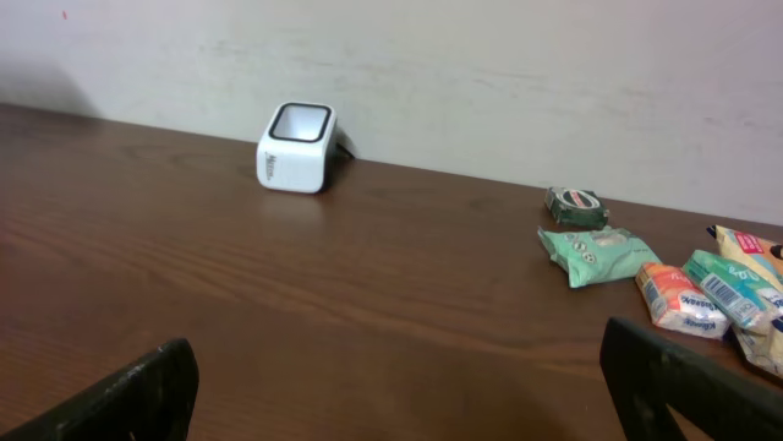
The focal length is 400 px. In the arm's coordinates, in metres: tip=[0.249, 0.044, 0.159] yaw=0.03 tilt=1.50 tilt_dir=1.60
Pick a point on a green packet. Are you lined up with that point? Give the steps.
Green packet: at (602, 256)
Where the gripper would land if it went straight down: below the picture
Offset right in the picture ≈ 0.222 m
Offset up in the picture ≈ 0.264 m
Picture right, in the arm's axes = (cos(yaw), sin(yaw)) = (cos(0.03), sin(0.03)) = (1.000, 0.030)
Picture up, in the arm's axes = (-sin(yaw), cos(yaw)) = (-0.030, 1.000)
Move = offset right × picture right + offset up × picture up = 0.222 × (1.000, 0.030) + 0.264 × (-0.030, 1.000) = (0.214, 0.271) m
New position = tip + move = (0.249, 0.044) + (0.214, 0.271) = (0.463, 0.315) m
Distance to move = √(0.214² + 0.271²) = 0.345 m
Lined up (within 0.02 m)? 0.345 ≥ 0.02, so no
